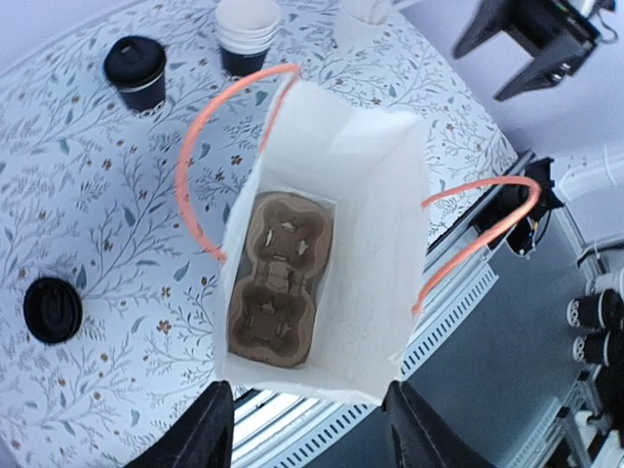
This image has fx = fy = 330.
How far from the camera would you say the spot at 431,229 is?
52.6 cm

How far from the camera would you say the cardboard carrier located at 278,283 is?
39.8 cm

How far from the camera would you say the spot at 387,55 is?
60.7 cm

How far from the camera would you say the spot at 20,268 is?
35.4 cm

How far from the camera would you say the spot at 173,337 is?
39.4 cm

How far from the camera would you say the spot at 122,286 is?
39.2 cm

